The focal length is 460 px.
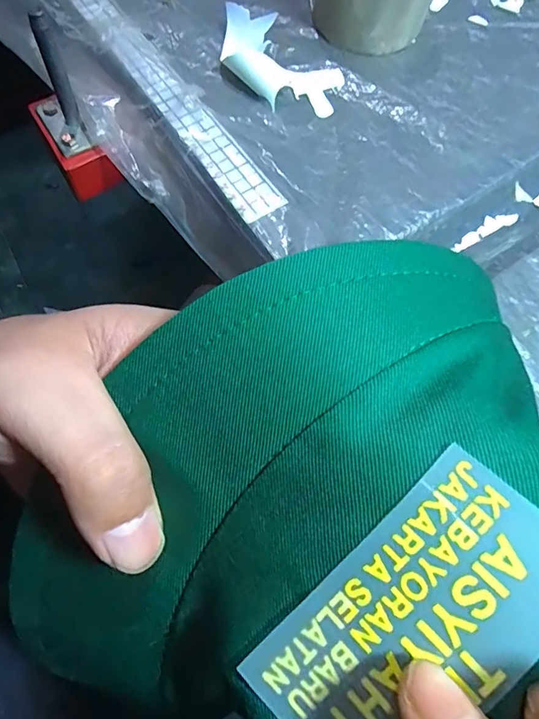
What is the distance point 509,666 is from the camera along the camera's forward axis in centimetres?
9.8

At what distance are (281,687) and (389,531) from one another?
42mm

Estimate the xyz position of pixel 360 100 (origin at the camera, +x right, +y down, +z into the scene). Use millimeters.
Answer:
(65, -189, 325)

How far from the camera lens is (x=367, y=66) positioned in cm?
34.0

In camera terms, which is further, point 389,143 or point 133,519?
point 389,143

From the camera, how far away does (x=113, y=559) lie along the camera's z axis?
0.387ft

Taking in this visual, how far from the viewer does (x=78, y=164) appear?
1.060ft

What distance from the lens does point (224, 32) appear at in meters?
0.34

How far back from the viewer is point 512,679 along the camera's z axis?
9.7cm

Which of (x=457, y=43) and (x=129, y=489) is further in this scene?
(x=457, y=43)

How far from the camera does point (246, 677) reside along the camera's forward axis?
0.360 ft

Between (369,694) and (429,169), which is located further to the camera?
(429,169)

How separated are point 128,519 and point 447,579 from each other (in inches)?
2.85

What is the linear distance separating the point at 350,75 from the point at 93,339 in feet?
1.02

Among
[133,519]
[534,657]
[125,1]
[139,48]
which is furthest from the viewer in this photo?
[125,1]

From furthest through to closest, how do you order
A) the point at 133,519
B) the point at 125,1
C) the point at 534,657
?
the point at 125,1
the point at 133,519
the point at 534,657

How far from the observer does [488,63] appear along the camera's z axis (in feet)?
1.15

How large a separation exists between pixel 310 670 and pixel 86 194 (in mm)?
341

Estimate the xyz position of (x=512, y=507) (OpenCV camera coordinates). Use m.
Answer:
(0.049, 0.029, 0.101)

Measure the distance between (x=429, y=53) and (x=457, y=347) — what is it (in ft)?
1.11

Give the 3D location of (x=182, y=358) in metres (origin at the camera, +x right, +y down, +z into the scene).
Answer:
(-0.023, -0.001, 0.121)

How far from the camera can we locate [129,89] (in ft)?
1.04
